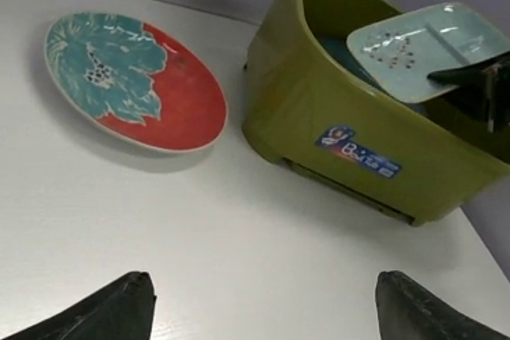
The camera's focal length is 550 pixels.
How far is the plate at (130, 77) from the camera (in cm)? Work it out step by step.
True size ≈ 20.8 cm
Edge pixels: (45, 36), (224, 126)
Apparent size = √((224 - 45)² + (126 - 36)²) = 200 px
Depth = focal length × true size / apparent size = 550 × 20.8 / 200 = 57.2 cm
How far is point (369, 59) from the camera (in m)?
0.659
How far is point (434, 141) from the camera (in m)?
0.641
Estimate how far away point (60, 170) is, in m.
0.497
